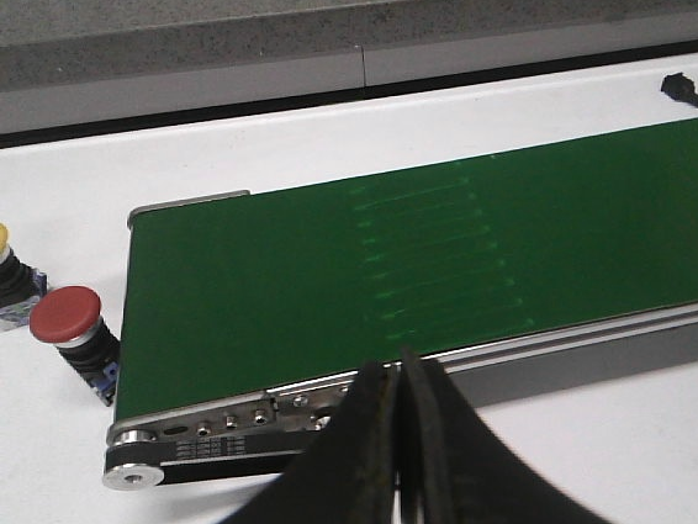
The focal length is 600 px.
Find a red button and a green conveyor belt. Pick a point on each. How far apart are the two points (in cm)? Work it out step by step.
Red button: pixel (69, 310), depth: about 34.3 cm
Green conveyor belt: pixel (269, 289), depth: about 35.5 cm
Offset across the image: about 11.0 cm
Depth offset = 35.5 - 34.3 = 1.2 cm
Straight-line distance = sqrt(offset across the image^2 + depth offset^2) = sqrt(11.0^2 + 1.2^2) = 11.1 cm
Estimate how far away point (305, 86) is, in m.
0.57
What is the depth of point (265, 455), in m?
0.31
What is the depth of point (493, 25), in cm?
55.3
